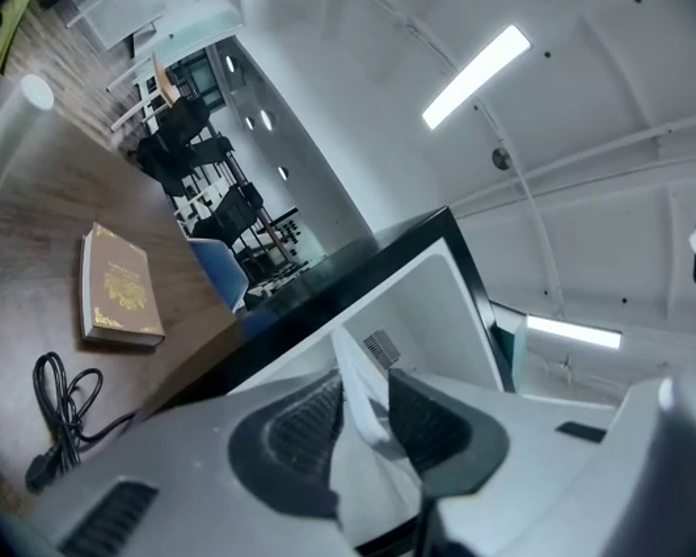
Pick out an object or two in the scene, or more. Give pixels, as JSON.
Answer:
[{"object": "black cable", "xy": [62, 412]}]

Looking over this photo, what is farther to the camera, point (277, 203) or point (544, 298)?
point (277, 203)

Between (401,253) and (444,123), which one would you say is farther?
(444,123)

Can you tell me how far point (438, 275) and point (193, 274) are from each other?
84.0cm

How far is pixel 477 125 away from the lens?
168.1cm

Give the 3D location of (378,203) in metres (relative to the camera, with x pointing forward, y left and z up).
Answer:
(2.794, -0.435, 1.114)

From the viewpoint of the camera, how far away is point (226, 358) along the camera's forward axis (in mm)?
122

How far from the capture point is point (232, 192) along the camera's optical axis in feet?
7.134

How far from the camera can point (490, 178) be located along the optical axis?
76.94 inches

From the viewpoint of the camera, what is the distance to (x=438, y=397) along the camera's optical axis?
0.070m

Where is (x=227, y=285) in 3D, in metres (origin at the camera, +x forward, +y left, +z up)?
(0.982, 0.640, -0.037)

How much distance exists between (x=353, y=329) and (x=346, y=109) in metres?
3.575

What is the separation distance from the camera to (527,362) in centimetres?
244.0

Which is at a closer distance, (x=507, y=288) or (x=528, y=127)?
(x=528, y=127)

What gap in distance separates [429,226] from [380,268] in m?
0.056

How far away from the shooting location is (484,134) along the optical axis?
1.683 metres

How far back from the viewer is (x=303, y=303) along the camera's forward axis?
0.434 feet

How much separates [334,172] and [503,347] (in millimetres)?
2986
